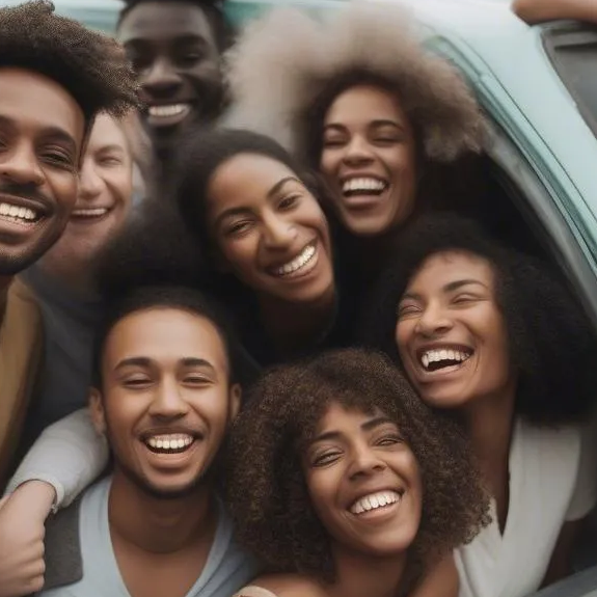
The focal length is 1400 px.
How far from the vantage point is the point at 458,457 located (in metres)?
2.01

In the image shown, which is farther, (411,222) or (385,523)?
(411,222)

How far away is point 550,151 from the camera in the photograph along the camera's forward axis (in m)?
2.03

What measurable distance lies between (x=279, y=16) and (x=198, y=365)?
0.88 m

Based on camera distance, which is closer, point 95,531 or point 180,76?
point 95,531

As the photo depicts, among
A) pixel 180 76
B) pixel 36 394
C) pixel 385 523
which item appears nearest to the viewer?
pixel 385 523

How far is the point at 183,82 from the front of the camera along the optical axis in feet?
8.74

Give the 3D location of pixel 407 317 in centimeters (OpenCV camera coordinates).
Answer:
(16, 3, 211)

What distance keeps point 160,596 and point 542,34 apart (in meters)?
1.04

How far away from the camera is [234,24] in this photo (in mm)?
2735

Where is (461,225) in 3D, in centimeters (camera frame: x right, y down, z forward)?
(26, -11, 222)

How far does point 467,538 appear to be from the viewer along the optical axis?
197cm

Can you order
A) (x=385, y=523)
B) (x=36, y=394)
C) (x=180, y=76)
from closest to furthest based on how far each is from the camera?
(x=385, y=523)
(x=36, y=394)
(x=180, y=76)

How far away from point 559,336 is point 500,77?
40 cm

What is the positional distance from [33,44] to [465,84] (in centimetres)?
65

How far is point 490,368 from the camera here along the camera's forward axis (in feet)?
6.85

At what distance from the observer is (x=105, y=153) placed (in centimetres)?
239

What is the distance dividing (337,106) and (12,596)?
1.04 m

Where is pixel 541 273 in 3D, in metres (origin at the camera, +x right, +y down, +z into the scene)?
(0.37, -0.04, 2.13)

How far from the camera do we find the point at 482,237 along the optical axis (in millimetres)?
2214

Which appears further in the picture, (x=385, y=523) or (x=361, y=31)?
(x=361, y=31)

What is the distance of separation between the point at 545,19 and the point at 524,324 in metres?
0.50

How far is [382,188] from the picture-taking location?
2.32 m
